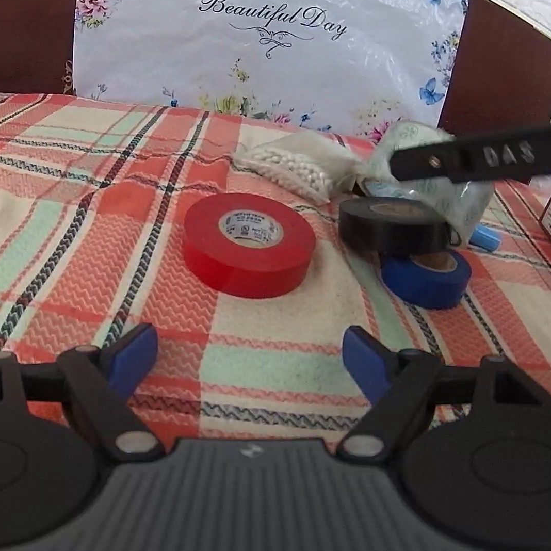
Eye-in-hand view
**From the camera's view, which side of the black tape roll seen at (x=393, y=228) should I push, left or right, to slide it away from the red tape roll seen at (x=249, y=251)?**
left

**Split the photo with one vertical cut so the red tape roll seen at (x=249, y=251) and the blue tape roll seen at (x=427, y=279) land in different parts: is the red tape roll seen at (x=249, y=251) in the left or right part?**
left

